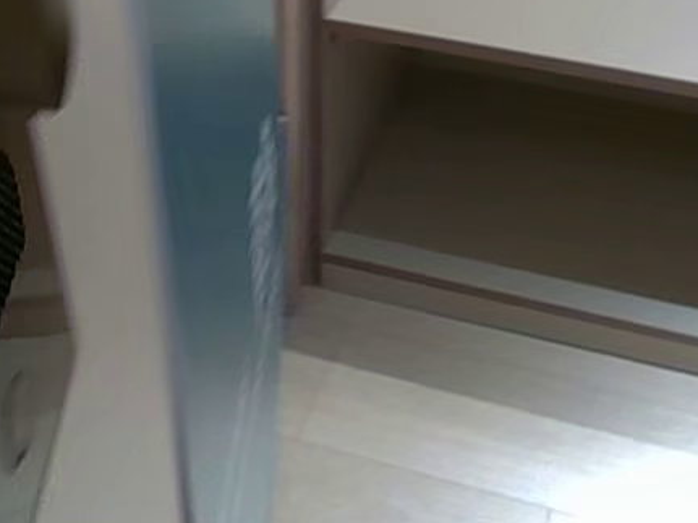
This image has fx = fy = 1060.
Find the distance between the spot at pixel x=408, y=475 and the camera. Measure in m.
Maybe 1.193 metres.
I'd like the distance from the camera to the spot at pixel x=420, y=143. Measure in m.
1.546 metres from the camera.
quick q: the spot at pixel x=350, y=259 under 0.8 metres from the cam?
No.
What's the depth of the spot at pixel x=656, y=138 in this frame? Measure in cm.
152.4 centimetres, roughly.
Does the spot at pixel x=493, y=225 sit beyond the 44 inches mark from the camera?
Yes.
